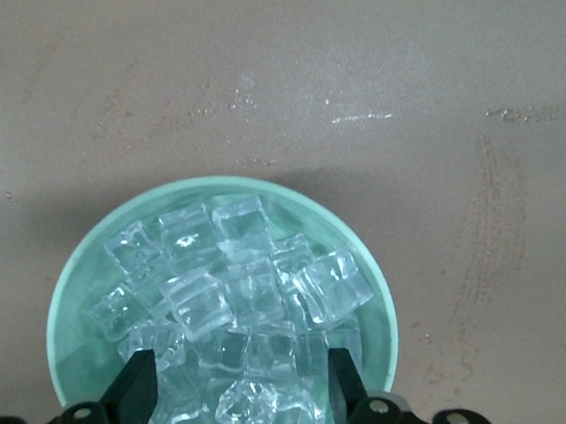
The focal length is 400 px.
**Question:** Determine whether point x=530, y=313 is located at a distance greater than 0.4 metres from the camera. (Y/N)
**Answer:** N

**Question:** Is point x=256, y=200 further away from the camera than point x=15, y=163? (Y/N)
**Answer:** N

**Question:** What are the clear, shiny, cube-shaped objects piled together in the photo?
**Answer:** They look like ice cubes, either real or imitation.

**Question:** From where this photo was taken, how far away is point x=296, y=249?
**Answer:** 0.167 metres

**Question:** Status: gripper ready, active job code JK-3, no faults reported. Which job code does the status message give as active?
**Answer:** The active job code is JK-3.

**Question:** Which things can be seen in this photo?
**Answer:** A pale green bowl, clear ice-like cubes, black gripper fingers and a greyish-brown surface with smudges are in view.

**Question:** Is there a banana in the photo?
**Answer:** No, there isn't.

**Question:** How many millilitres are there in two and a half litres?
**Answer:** There are 2,500 millilitres in two and a half litres.

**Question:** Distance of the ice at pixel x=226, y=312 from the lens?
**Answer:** 0.167 metres

